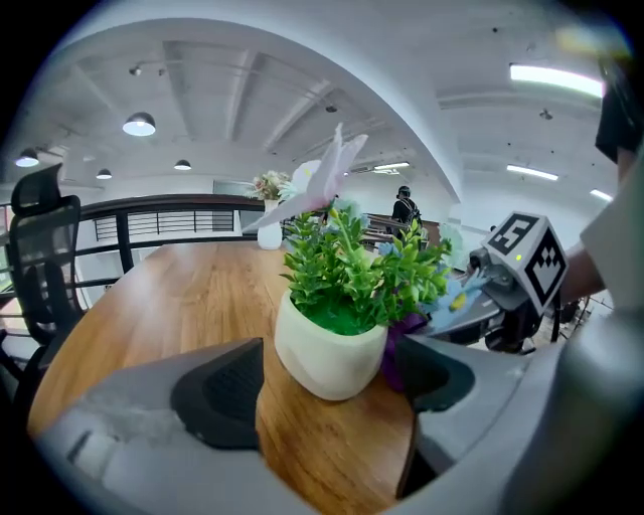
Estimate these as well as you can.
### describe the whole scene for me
A gripper's fingers are on either side of a white pot with an artificial-looking green plant and pastel flowers, on a wooden table. There is a black mesh office chair on the left, and a cube with black and white marker patterns on the right. Behind the table are a dark railing, another flower arrangement and a figure in dark clothing, under a white ceiling with lamps.

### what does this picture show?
A fisheye view of a gripper around a white potted plant on a wooden table in a large room with a white ceiling.

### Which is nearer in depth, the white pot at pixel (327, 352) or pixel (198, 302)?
white pot at pixel (327, 352)

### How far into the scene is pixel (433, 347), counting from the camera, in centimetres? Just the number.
5.8

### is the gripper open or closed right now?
Open, fingers apart

